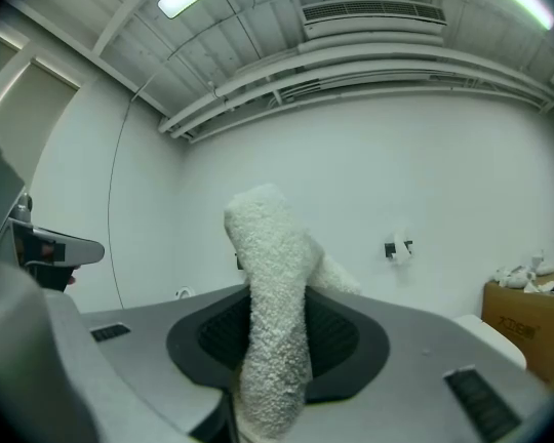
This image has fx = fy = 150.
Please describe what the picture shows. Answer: The picture shows a fluffy white cloth hanging in front of a gripper in a white-walled room with exposed ceiling pipes, with a cardboard box at the right.
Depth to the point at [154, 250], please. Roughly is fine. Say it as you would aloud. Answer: one hundred fifty-three centimetres
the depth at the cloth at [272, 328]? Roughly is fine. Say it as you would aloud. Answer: eight centimetres
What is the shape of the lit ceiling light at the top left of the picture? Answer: The visible part of the light is a four-sided panel with straight edges.
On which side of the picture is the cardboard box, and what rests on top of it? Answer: The cardboard box is at the right edge of the picture, and crumpled white material rests on top of it.
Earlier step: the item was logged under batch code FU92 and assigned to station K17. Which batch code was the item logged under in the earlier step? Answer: The item was logged under batch code FU92.
